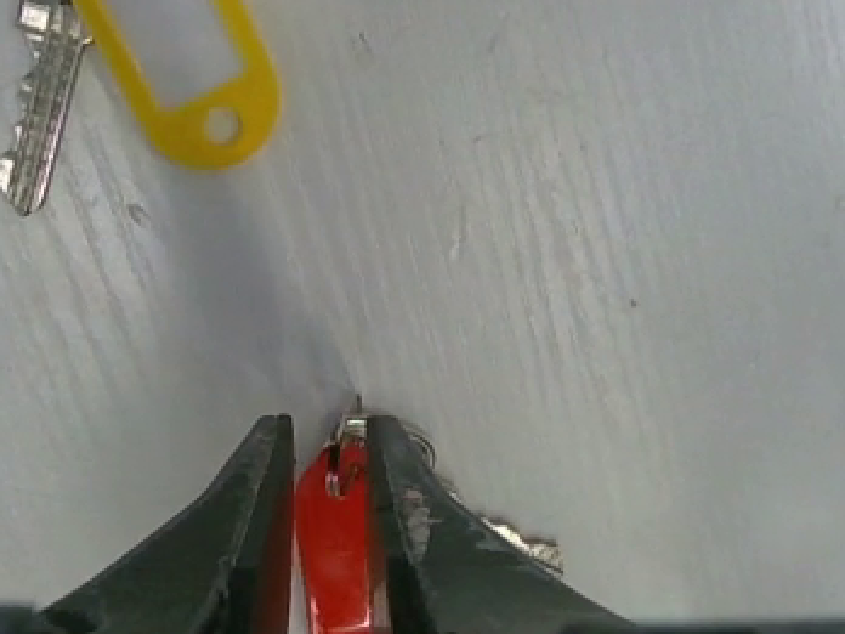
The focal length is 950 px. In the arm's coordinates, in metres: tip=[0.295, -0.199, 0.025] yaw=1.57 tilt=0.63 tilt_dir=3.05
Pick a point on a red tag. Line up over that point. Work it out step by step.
Red tag: pixel (329, 521)
Where the gripper would land: (321, 410)
Gap right in the picture ≈ 0.001 m
Gap up in the picture ≈ -0.019 m
Picture right, in the arm's axes = (cos(yaw), sin(yaw)) = (cos(1.57), sin(1.57)) = (0.001, 1.000)
Picture up, in the arm's axes = (-sin(yaw), cos(yaw)) = (-1.000, 0.001)
Move = gap right * picture right + gap up * picture up = 0.001 * (0.001, 1.000) + (-0.019) * (-1.000, 0.001) = (0.019, 0.001) m
New position = tip + move = (0.295, -0.199) + (0.019, 0.001) = (0.314, -0.198) m
Length of the move = sqrt(0.019^2 + 0.001^2) = 0.019 m
Lined up to begin with (within 0.02 m)? 0.019 < 0.02, so yes
